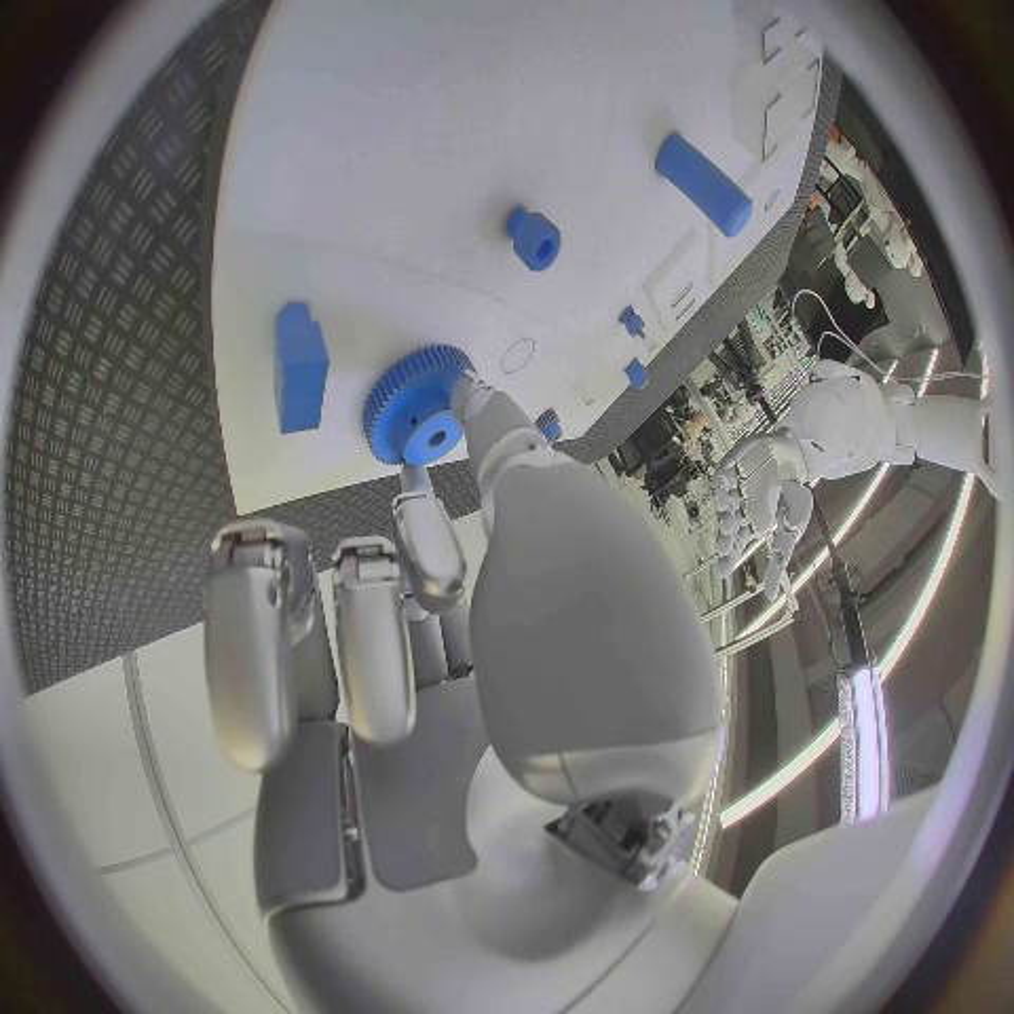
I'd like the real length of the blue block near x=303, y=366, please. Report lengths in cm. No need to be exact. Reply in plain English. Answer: Tip to tip, the blue block near x=303, y=366 measures about 3 cm.
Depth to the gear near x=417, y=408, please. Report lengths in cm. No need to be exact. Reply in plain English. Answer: The photo places the gear near x=417, y=408 at a depth of 12 cm.
